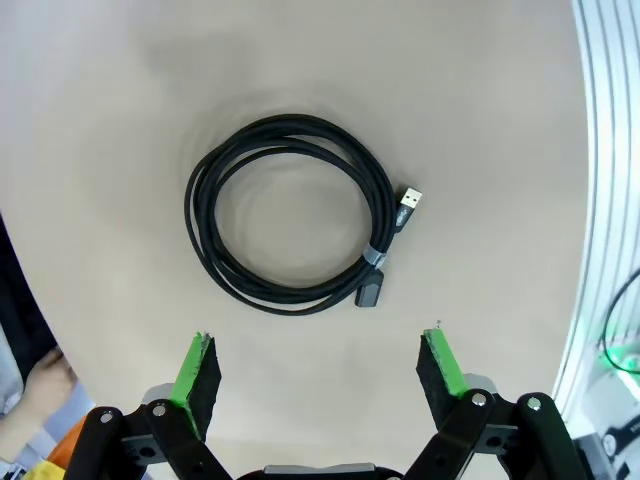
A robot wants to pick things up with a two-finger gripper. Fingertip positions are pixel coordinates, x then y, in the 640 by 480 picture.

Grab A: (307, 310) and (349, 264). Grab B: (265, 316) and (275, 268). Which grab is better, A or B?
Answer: B

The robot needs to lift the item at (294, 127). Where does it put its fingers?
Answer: [[311, 259], [342, 316]]

